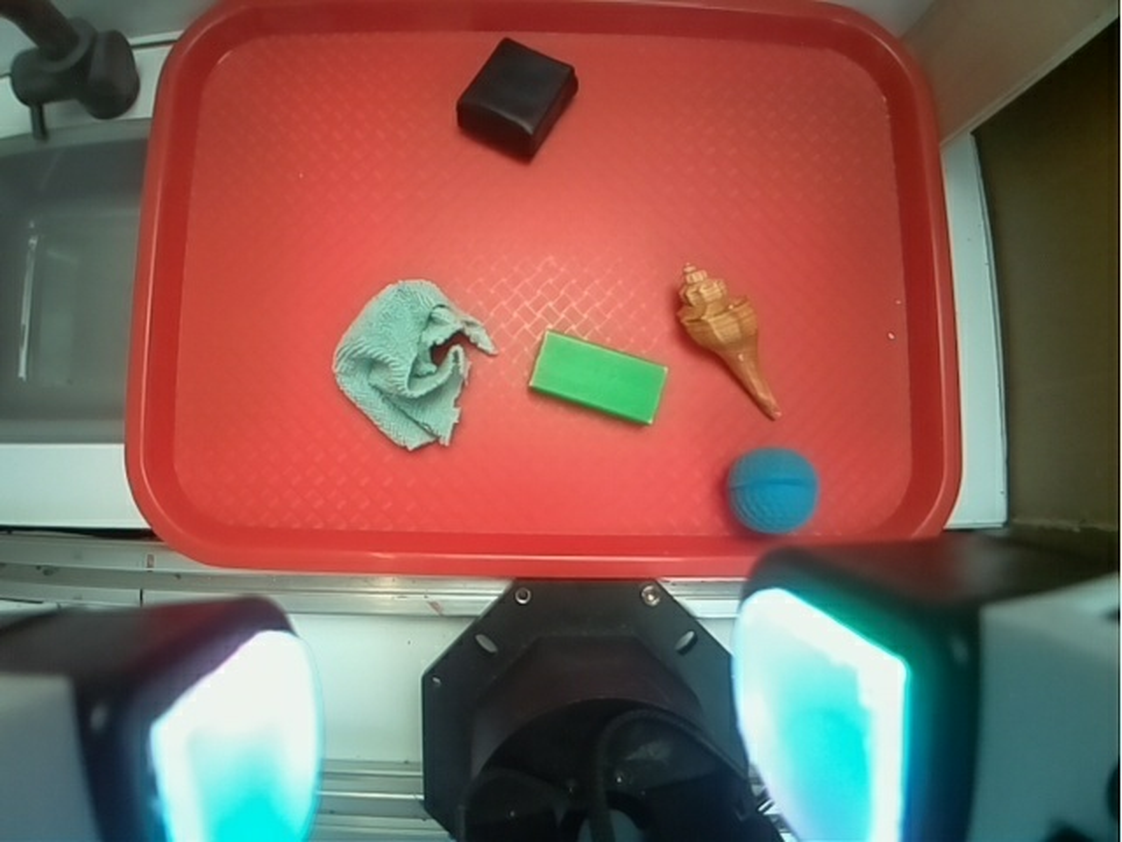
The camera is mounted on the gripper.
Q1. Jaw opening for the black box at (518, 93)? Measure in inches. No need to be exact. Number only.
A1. 2

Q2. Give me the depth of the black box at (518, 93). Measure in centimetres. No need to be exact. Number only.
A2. 27

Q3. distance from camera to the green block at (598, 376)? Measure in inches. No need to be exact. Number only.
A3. 11

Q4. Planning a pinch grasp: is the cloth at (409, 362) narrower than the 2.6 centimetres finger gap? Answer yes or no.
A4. no

